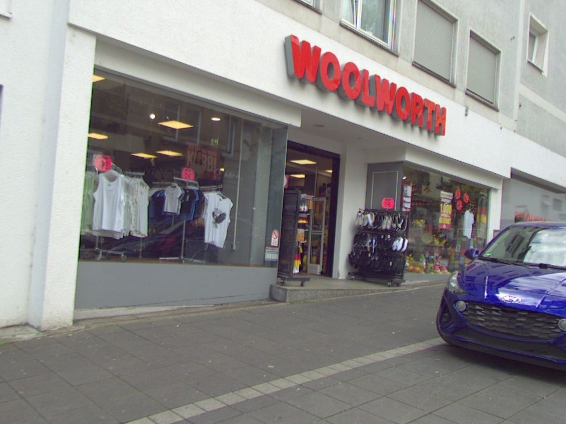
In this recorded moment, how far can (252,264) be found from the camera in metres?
8.33

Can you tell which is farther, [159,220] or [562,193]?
[562,193]

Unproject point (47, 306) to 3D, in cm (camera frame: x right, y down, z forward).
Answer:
(-260, 100, 555)

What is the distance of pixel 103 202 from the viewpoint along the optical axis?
663 centimetres

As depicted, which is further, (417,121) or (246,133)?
(417,121)

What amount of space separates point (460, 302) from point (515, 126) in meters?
10.5

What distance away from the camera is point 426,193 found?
52.4 feet

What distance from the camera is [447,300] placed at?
5.95 metres

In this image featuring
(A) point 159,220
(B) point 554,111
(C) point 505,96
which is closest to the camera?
(A) point 159,220

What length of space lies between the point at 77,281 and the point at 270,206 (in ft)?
12.2

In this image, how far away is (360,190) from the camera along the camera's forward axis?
1192 cm

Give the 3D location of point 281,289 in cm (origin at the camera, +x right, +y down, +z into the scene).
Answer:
(-4, 118, 843)

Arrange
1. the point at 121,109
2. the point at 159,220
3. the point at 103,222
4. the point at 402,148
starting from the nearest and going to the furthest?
1. the point at 103,222
2. the point at 159,220
3. the point at 121,109
4. the point at 402,148

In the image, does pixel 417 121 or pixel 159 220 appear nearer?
pixel 159 220

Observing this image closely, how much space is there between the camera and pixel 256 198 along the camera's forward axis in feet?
28.7

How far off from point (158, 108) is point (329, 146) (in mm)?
3614

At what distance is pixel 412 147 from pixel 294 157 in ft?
14.7

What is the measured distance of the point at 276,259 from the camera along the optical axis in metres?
8.80

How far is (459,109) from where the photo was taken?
12435 millimetres

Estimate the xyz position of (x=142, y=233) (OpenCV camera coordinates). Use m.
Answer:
(-2.39, 0.36, 8.75)

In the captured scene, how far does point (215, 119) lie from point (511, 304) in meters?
7.22

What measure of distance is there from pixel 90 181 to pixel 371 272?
6782mm

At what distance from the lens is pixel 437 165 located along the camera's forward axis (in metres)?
12.2
